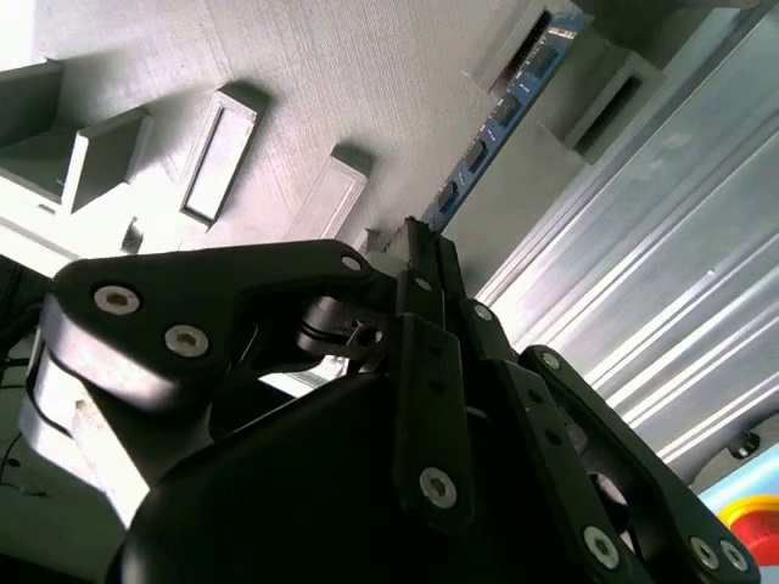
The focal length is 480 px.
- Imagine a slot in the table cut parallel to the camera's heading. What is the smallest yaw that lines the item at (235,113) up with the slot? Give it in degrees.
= 29
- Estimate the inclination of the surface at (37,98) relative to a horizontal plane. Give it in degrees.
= 86
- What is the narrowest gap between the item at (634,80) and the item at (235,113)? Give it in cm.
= 10.5
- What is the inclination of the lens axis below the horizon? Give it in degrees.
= 58
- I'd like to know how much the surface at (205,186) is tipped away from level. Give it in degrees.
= 3
